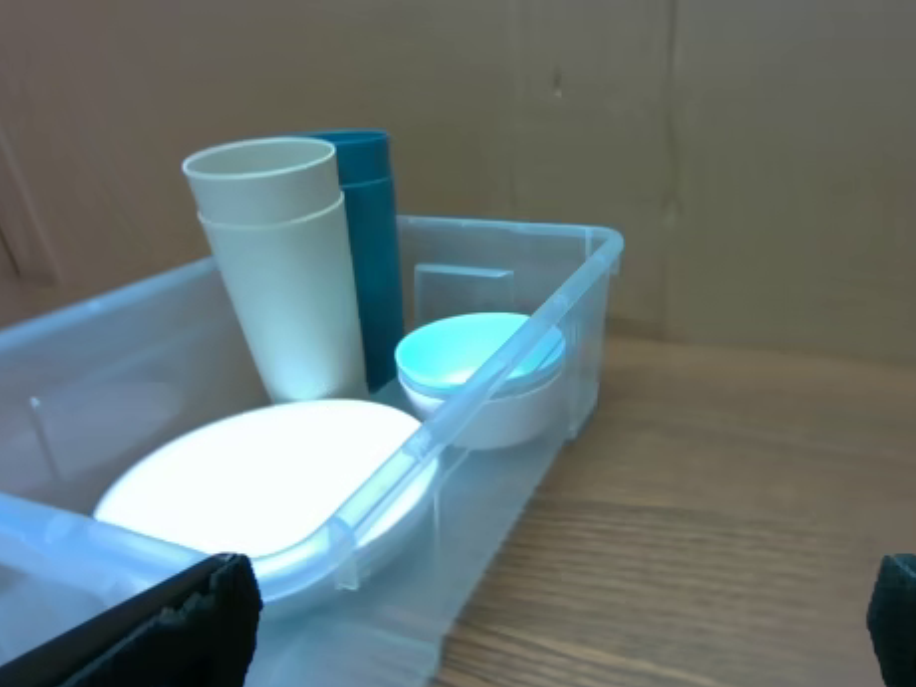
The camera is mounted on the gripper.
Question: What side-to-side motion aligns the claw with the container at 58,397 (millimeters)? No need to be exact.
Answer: About 282 millimeters to the left.

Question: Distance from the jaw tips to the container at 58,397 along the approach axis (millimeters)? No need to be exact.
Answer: Looks like 245 millimeters.

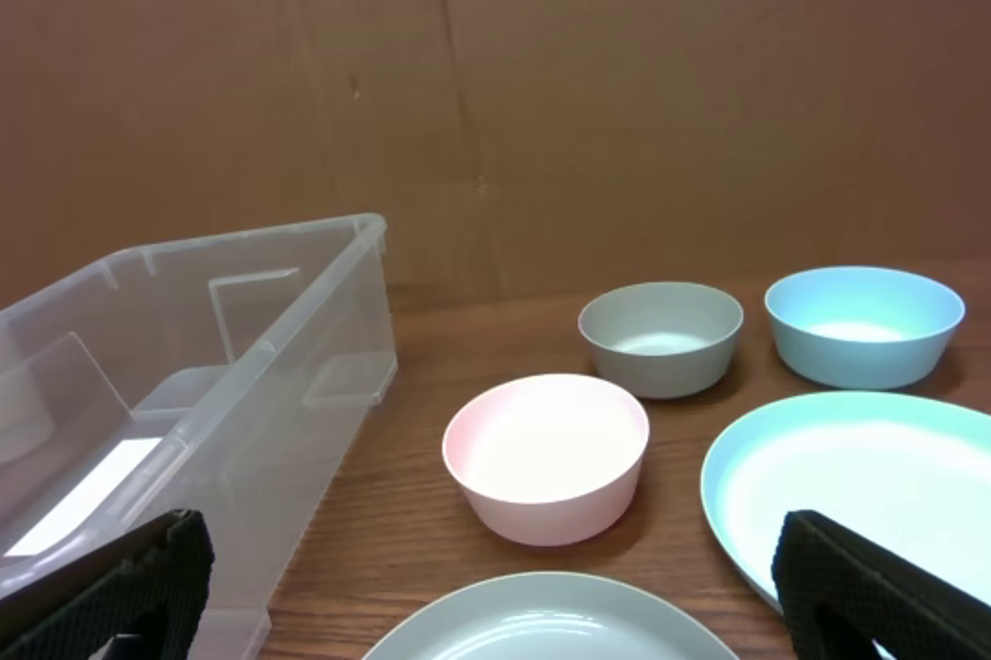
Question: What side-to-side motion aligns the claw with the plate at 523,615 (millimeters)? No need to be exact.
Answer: About 18 millimeters to the right.

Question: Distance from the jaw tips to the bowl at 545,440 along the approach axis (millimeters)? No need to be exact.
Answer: Looks like 255 millimeters.

